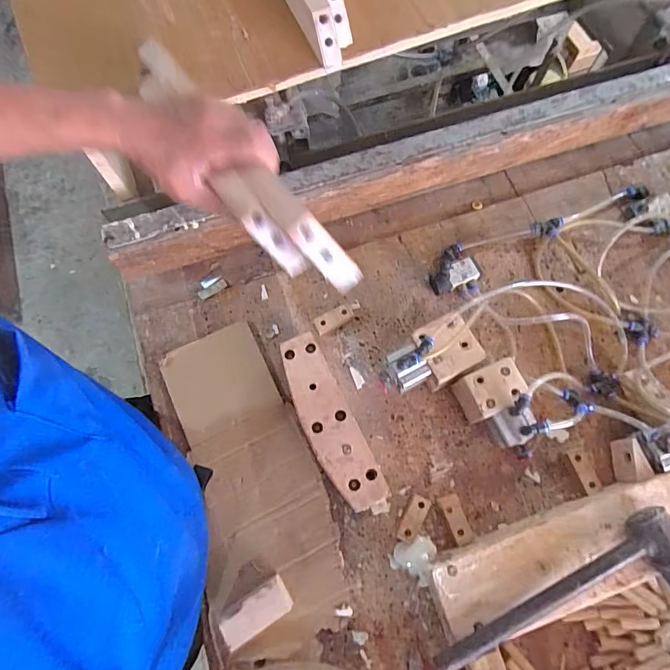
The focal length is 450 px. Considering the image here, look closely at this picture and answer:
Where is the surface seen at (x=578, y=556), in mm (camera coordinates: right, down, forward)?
(300, 272, 561)

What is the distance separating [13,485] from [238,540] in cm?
43.5

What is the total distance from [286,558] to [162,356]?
1.159 ft

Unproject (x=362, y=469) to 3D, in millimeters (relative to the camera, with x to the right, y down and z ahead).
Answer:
(35, 175, 588)

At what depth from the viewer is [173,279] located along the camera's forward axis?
76.8cm

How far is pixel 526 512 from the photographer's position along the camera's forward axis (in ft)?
2.072

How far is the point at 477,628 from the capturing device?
0.532 meters

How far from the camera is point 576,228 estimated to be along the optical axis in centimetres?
75.1

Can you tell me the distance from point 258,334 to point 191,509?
0.958 feet

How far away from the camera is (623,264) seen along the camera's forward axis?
0.742 metres

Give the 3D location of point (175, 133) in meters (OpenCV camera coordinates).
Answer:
(-0.163, -0.206, 0.446)

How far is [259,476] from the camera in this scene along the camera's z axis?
0.644 metres

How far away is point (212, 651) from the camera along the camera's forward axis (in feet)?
1.946

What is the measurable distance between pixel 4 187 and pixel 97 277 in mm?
650

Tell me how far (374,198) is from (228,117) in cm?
34.7

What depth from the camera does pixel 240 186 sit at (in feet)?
1.466

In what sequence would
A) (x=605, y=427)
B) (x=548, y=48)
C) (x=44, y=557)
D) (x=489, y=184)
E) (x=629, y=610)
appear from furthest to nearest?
1. (x=548, y=48)
2. (x=489, y=184)
3. (x=605, y=427)
4. (x=629, y=610)
5. (x=44, y=557)

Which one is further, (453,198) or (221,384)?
(453,198)

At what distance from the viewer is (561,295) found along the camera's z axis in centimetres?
73.1

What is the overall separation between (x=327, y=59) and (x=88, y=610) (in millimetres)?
674

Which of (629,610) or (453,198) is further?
(453,198)

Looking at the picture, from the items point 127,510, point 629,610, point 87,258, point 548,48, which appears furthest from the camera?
point 87,258

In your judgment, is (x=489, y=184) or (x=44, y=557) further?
(x=489, y=184)
